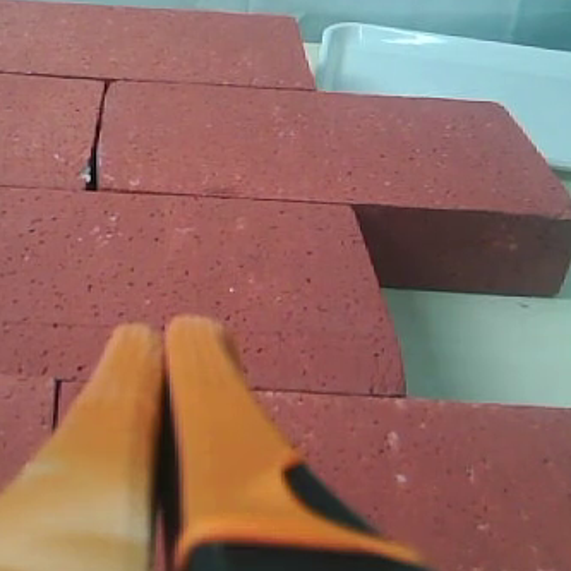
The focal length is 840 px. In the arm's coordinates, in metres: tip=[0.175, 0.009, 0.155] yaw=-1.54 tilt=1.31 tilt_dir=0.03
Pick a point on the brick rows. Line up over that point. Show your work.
Brick rows: pixel (91, 268)
Spot straight below the gripper: below the picture
Offset right in the picture ≈ -0.027 m
Offset up in the picture ≈ 0.178 m
Picture right, in the arm's axes = (cos(yaw), sin(yaw)) = (cos(-1.54), sin(-1.54)) = (0.031, -1.000)
Picture up, in the arm's axes = (-sin(yaw), cos(yaw)) = (1.000, 0.031)
Move = offset right * picture right + offset up * picture up = -0.027 * (0.031, -1.000) + 0.178 * (1.000, 0.031) = (0.177, 0.033) m
Goal = tip + move = (0.175, 0.009) + (0.177, 0.033) = (0.352, 0.042) m
Length of the move = sqrt(0.177^2 + 0.033^2) = 0.180 m
Already lined up (within 0.02 m)? 0.180 >= 0.02, so no
